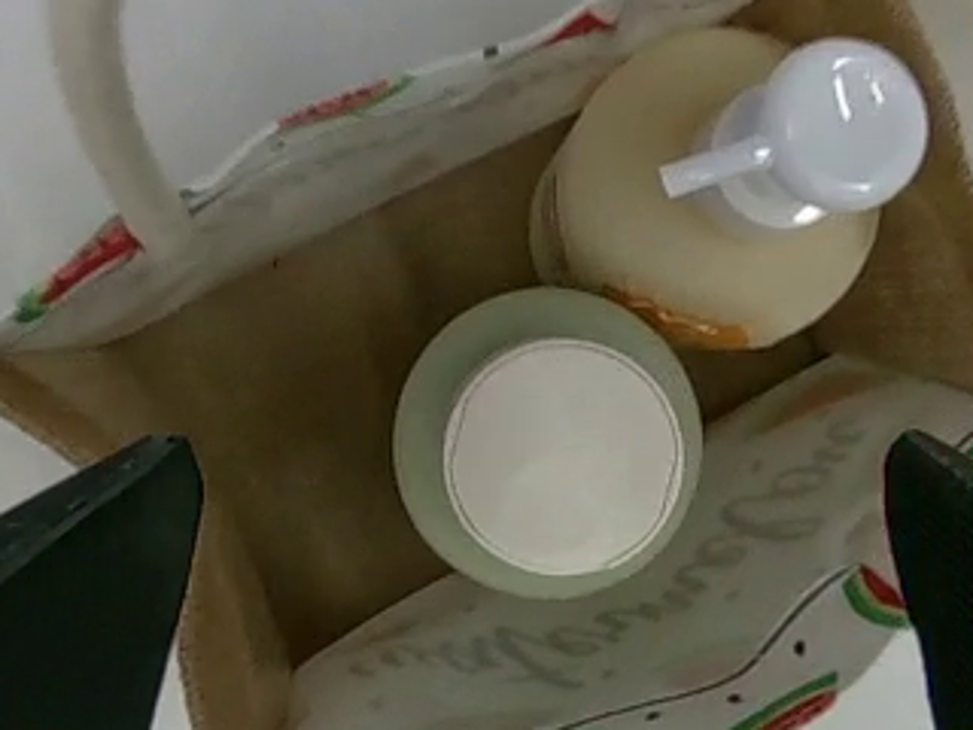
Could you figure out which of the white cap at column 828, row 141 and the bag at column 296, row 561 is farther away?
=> That's the bag.
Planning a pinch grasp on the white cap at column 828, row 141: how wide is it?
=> I'd estimate 0.028 metres.
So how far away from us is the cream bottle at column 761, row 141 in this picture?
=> 0.207 metres from the camera.
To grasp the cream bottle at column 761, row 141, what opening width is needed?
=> Maybe 0.074 metres.
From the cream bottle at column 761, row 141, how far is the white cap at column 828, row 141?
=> Around 0.011 metres.
